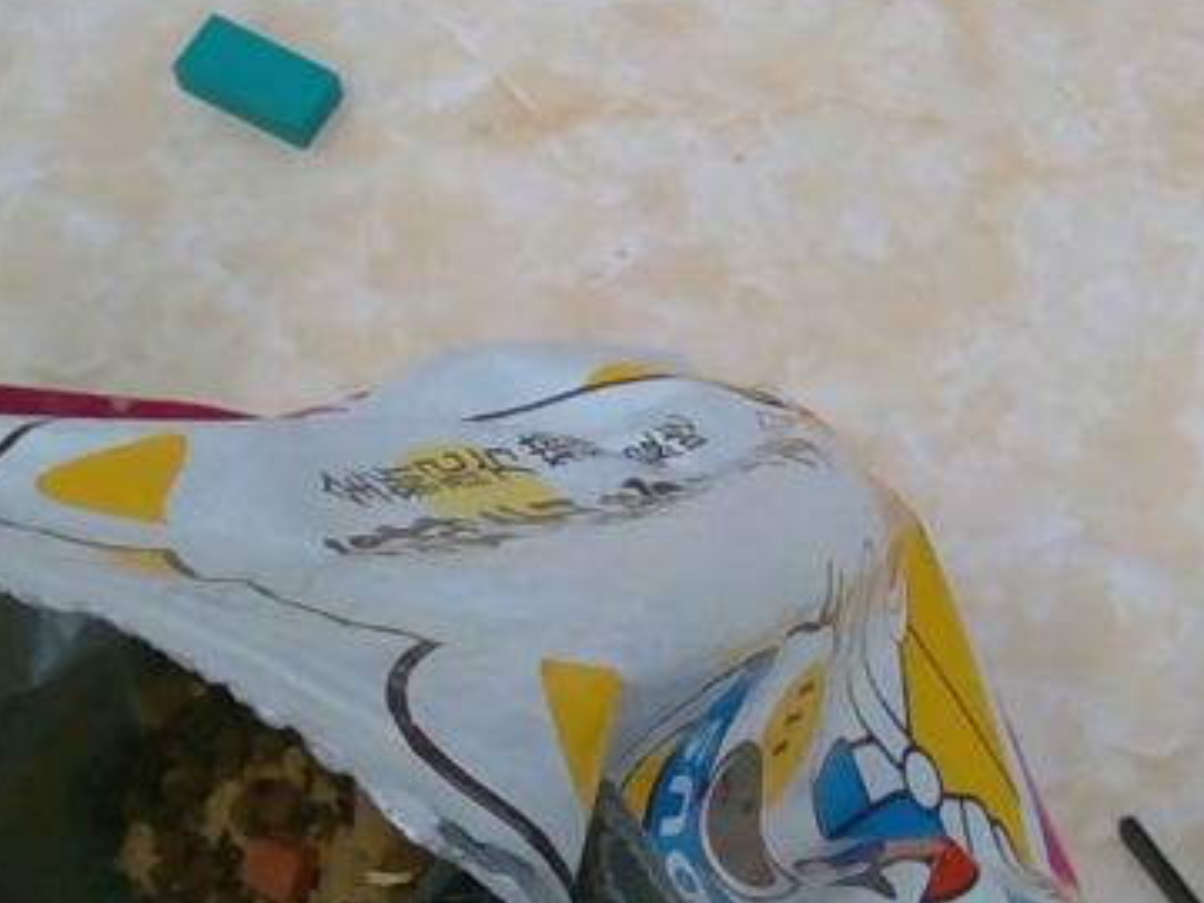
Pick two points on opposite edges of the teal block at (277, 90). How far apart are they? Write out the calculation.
Actual size ≈ 5.2 cm
Edge pixels: (190, 47), (327, 116)
Size in pixels = √((327 - 190)² + (116 - 47)²) = 153 px
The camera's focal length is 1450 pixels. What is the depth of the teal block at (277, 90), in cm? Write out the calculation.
Depth = focal length · actual size / size in pixels = 1450 · 5.2 / 153 = 49.3 cm
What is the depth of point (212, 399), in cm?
45.1
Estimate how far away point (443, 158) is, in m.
0.483
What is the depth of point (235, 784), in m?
0.328
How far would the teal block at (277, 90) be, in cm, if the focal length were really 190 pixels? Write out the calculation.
Depth = focal length · actual size / size in pixels = 190 · 5.2 / 153 = 6.5 cm
